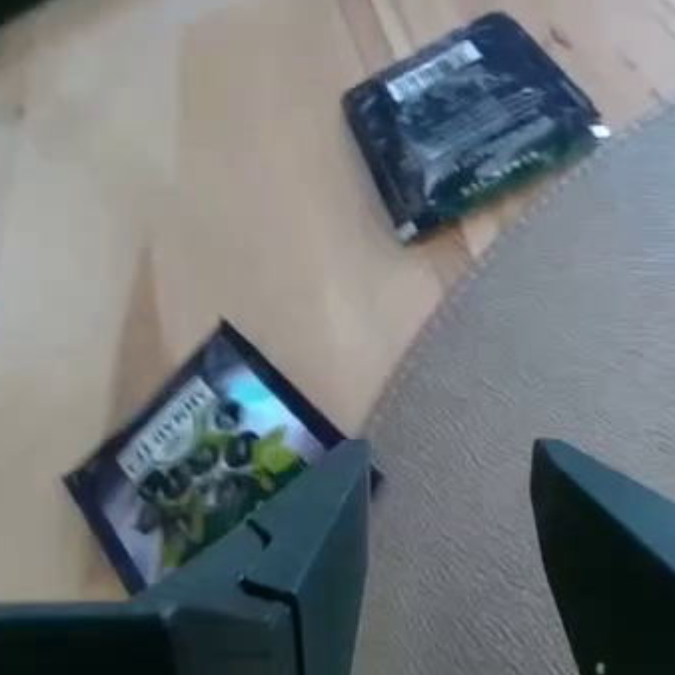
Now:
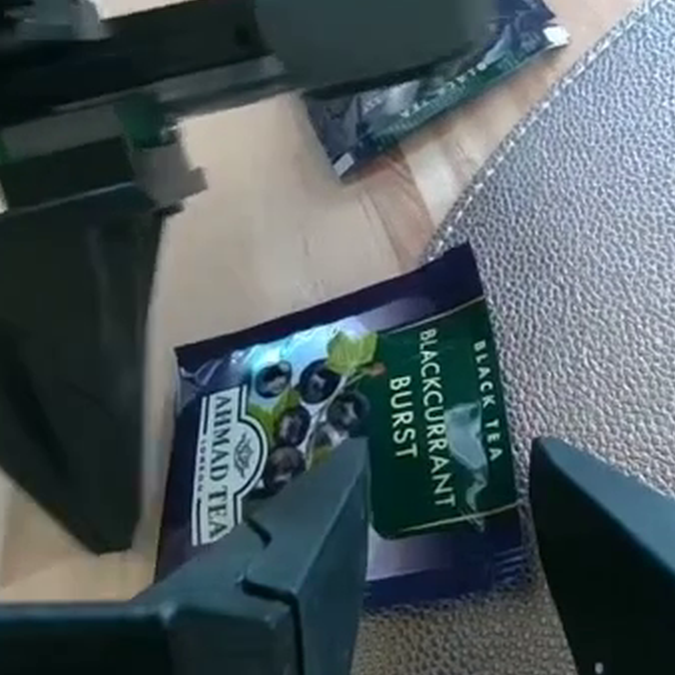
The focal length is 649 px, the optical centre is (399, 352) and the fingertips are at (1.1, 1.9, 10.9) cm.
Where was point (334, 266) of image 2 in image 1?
[398, 323]
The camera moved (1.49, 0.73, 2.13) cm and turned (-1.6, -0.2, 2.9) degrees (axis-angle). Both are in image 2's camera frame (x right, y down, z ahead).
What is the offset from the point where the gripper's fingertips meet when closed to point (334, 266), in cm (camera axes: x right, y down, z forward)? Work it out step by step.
In image 1: (398, 323)
Lens distortion: small
Without the rotation = (398, 323) rotated by (1.6, 0.2, -2.9) degrees = (398, 305)
Shift in x = 398 - 334 = 64 px
Pixels from centre = 398 - 399 = -1 px
Depth = (focal length × move right - pixels from centre × move ahead) / shift = (649 × 1.49 - (-1) × 2.13) / 64 = (967.01 - (-2.13)) / 64 = 969.14 / 64 = 15.1 cm
Right of the camera = (x - centre x) × depth / focal length = (334 - 399) × 15.1 / 649 = -1.5 cm
Down from the camera = (y - centre y) × depth / focal length = (266 - 352) × 15.1 / 649 = -2.0 cm
From the fingertips = (right, down, depth) - fingertips = (-1.5, -2.0, 15.1) - (1.1, 1.9, 10.9) = (-2.6, -3.9, 4.2) cm
Between the fingers? no
